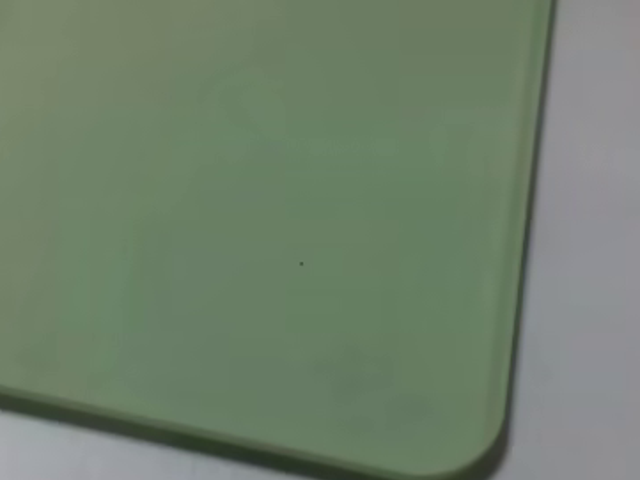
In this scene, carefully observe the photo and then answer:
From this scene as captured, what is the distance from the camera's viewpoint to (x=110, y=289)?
0.408 m

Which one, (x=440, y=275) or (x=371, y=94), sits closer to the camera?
(x=440, y=275)

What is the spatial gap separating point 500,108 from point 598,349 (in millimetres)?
125

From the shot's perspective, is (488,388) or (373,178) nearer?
(488,388)

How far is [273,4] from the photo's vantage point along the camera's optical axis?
511 mm

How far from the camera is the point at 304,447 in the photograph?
0.376 m

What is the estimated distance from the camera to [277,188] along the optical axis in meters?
0.446

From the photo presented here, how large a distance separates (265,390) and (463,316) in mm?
85

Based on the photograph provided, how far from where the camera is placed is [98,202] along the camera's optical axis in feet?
1.419

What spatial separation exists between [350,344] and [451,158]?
0.349 feet

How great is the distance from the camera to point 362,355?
0.402 m

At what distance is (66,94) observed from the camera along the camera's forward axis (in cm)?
46.5

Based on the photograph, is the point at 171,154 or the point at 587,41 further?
the point at 587,41

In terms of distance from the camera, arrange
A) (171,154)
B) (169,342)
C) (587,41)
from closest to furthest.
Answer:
(169,342) < (171,154) < (587,41)

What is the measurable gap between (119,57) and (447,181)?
15.5 cm

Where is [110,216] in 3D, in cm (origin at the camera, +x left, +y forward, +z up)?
(8.4, 42.9, 0.9)

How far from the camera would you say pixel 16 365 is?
385 millimetres

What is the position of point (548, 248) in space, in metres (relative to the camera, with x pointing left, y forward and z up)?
(-0.094, 0.445, -0.004)

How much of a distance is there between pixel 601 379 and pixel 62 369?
0.662ft

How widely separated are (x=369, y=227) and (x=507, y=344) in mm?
75

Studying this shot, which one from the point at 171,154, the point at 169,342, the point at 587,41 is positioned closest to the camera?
the point at 169,342

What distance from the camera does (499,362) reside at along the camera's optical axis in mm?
403

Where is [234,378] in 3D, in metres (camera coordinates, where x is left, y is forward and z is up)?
(0.031, 0.391, -0.051)
